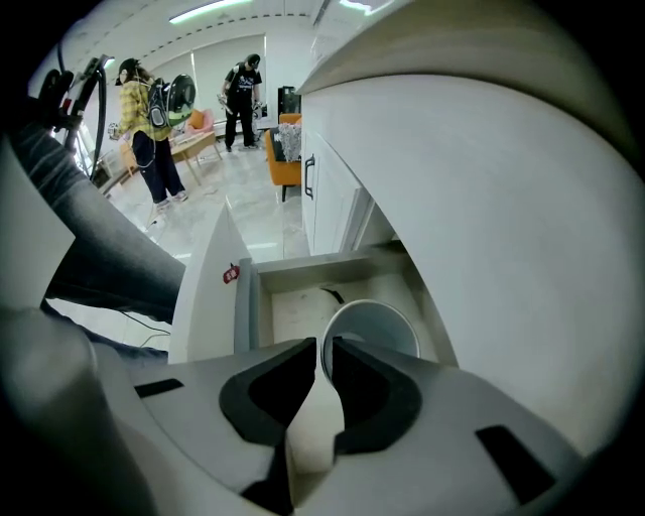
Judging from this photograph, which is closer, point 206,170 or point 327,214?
point 327,214

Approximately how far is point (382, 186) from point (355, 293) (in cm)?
15.1

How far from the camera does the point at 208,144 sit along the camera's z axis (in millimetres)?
1369

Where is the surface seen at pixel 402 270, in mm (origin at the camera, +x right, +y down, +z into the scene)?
(127, 11, 223)

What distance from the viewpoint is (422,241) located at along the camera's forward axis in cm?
6.8

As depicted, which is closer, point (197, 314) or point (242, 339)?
point (197, 314)

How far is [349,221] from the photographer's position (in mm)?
176

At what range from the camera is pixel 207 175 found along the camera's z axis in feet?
4.977

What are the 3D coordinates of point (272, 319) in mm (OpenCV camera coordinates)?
(-64, 73, 183)

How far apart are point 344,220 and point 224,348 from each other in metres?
0.183

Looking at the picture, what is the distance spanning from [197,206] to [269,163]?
0.903 meters

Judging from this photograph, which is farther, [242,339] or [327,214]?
[327,214]

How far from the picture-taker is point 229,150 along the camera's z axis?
2.031 m

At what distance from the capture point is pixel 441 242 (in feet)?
0.183

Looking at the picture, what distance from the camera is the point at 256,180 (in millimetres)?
1378

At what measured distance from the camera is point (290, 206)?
115.2cm

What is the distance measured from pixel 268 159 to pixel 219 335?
45.55 inches

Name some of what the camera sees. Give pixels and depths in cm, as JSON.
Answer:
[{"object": "orange chair", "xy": [285, 167], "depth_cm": 93.8}, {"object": "open white drawer", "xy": [247, 302], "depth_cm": 12.0}, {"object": "white round cup", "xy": [378, 328], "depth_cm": 12.4}]
